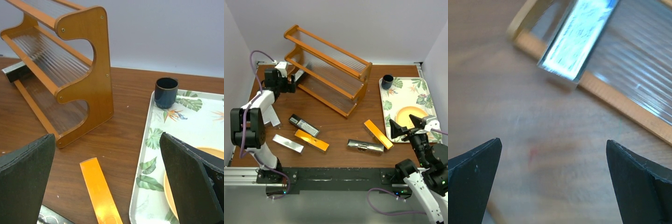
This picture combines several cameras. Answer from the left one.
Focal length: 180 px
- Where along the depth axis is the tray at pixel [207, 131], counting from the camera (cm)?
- Estimated at 49.7cm.
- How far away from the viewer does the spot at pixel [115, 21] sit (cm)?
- Looks like 67.5cm.
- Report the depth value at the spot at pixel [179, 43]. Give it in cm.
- The spot at pixel [179, 43] sits about 66.8cm away.
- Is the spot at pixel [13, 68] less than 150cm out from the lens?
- yes
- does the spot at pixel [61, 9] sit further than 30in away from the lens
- no
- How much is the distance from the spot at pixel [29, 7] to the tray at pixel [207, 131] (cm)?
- Roughly 54.6cm in a straight line.
